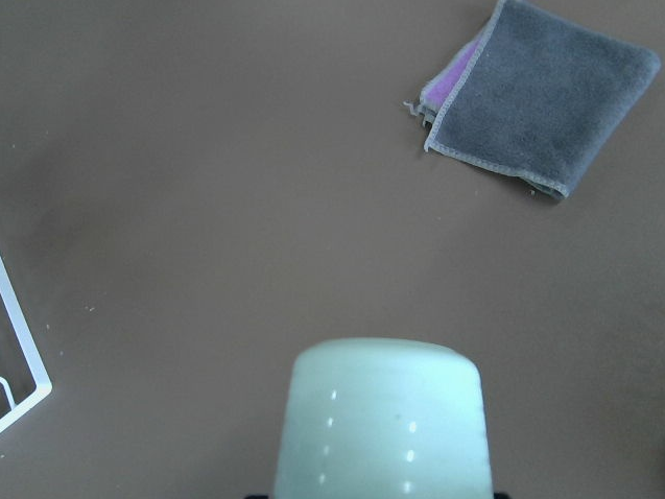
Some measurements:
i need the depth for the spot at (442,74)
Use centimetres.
That's 37.1 cm.
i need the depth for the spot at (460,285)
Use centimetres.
That's 32.6 cm.
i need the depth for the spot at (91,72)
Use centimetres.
That's 47.5 cm.
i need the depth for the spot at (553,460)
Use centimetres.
That's 28.2 cm.
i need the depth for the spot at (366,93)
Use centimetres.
That's 38.9 cm.
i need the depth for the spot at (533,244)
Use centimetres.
That's 32.1 cm.
